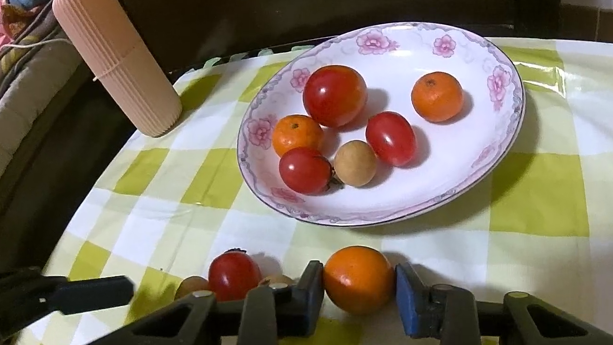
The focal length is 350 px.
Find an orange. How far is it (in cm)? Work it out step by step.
Location: (358, 275)
Edges: (359, 246), (359, 314)
Apparent size = 314 − 246 = 68 px
True size ≈ 2.8 cm
Distance from the camera = focal length × true size / apparent size = 350 × 2.8 / 68 = 14.4 cm
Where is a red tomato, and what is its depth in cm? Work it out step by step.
Location: (334, 96)
Edges: (313, 118), (355, 71)
Apparent size = √((355 − 313)² + (118 − 71)²) = 63 px
True size ≈ 4.1 cm
Distance from the camera = focal length × true size / apparent size = 350 × 4.1 / 63 = 22.8 cm
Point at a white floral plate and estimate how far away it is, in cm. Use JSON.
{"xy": [459, 150], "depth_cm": 19.9}
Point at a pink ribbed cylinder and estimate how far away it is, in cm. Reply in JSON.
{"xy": [88, 11], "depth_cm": 20.4}
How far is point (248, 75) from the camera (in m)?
0.34
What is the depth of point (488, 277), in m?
0.16
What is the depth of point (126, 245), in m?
0.24
